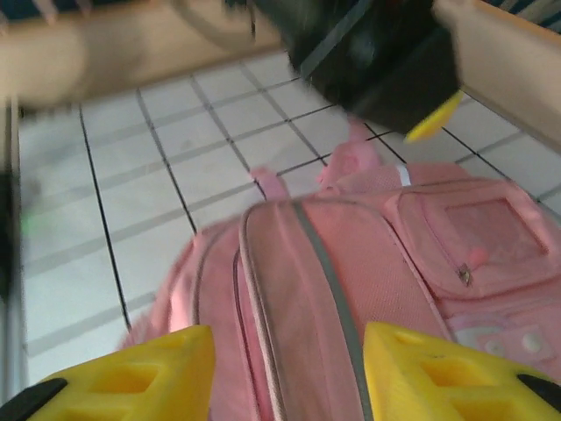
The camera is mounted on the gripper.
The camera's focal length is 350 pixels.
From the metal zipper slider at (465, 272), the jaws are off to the left as seen in the photo.
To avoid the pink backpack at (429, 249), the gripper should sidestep left.
